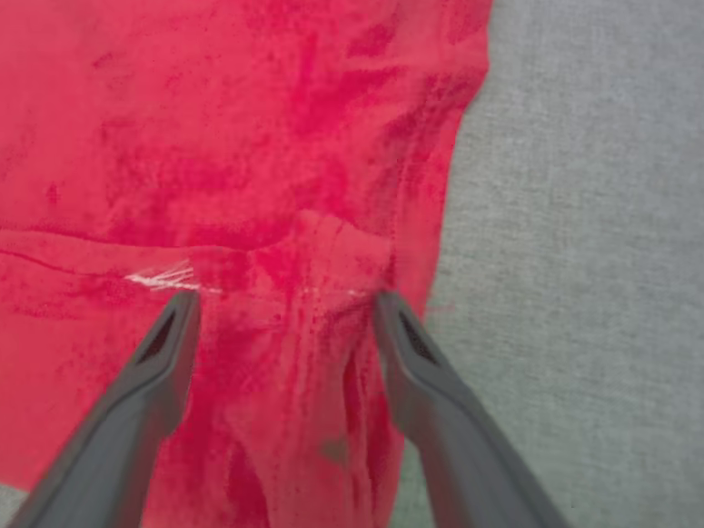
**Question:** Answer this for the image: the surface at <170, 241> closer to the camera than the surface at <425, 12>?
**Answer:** Yep

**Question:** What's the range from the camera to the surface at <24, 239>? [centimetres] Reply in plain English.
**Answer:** About 12.8 centimeters from the camera.

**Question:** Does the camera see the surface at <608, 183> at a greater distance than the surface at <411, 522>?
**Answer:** Yep

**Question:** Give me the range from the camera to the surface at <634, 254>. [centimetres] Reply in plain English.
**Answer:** Close to 15.2 centimeters.

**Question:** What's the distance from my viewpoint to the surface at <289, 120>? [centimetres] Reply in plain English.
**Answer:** It's about 15.1 centimeters away.

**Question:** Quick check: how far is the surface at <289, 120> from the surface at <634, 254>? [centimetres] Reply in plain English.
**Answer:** roughly 11.7 centimeters

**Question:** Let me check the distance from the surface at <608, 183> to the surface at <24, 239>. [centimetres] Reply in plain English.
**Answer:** Looks like 19.0 centimeters.

